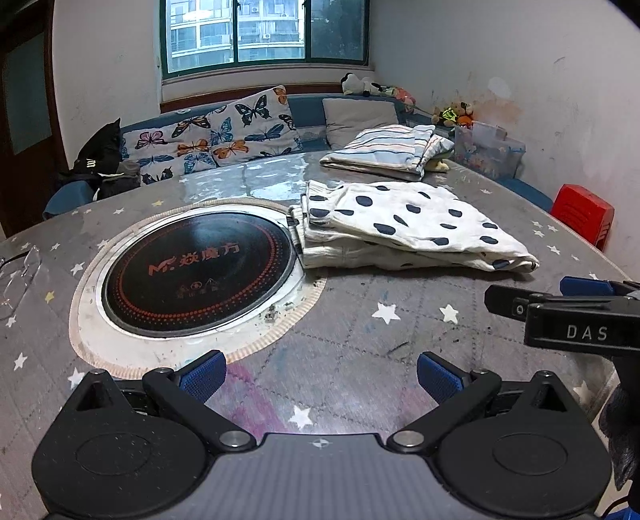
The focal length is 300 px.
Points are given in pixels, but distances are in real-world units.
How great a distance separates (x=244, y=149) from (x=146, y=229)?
152.6 centimetres

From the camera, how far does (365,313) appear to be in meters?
0.257

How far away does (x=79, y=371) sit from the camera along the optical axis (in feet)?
0.630

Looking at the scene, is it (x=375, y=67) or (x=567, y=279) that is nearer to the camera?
(x=567, y=279)

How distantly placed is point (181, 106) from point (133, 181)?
96.1 centimetres

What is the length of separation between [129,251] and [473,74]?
235.4 cm

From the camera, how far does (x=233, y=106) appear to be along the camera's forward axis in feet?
5.429

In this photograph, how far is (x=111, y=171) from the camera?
124.5 cm

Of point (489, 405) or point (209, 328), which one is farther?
point (209, 328)

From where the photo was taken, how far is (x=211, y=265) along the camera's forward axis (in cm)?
32.0

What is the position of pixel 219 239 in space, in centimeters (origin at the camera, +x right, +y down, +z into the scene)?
(-13.1, -5.5, 36.4)

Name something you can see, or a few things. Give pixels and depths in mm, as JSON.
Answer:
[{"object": "grey star-patterned table", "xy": [360, 344], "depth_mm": 231}, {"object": "butterfly cushion", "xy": [224, 132], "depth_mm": 1687}, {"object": "black round cooktop", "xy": [196, 276], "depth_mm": 305}, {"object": "folded striped garment", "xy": [384, 150], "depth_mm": 535}]

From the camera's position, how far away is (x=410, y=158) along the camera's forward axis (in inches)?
19.82

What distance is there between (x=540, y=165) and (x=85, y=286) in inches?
84.51

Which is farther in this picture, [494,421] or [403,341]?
[403,341]

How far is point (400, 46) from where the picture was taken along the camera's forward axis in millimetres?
2082

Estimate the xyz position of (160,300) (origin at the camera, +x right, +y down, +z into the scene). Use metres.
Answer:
(-0.164, 0.019, 0.274)

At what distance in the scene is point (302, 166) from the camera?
57.6 cm
